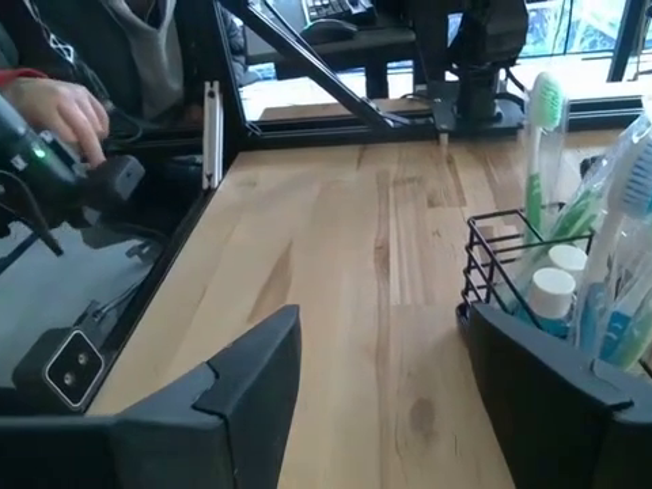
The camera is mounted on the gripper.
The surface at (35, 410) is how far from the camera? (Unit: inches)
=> It's 12.5 inches away.
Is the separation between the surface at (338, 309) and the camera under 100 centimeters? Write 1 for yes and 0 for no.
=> 1
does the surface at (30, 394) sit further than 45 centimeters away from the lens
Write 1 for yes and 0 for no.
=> 0
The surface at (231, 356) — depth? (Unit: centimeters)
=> About 7.7 centimeters.
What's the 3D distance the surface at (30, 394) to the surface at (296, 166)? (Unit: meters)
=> My estimate is 0.412 meters.
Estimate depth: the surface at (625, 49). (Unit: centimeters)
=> 234.1 centimeters.
